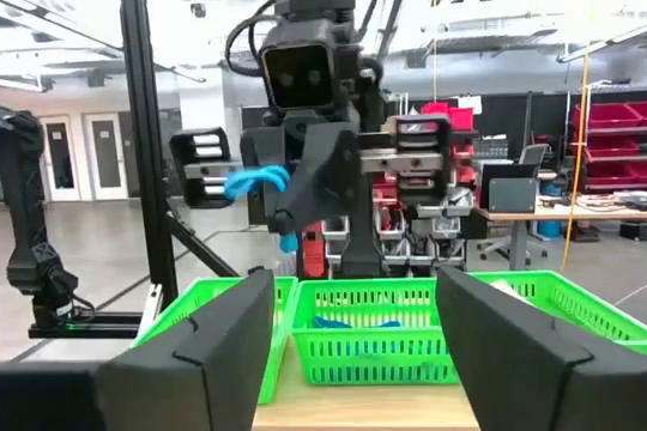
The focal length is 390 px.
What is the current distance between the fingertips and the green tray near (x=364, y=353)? 8.5 in
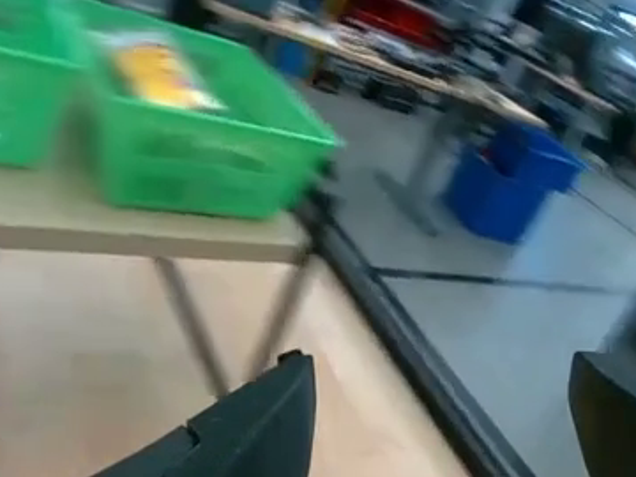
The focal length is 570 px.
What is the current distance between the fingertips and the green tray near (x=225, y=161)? 7.9 in
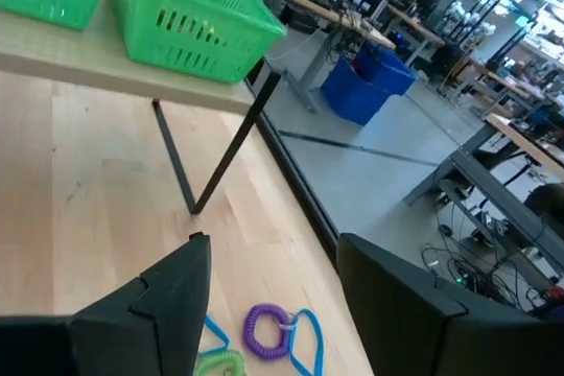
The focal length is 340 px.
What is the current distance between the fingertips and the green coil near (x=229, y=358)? 7.6 in
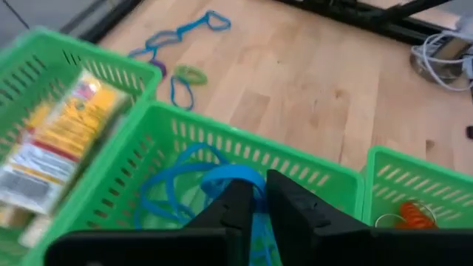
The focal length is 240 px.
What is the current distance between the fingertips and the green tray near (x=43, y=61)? 8.2 in
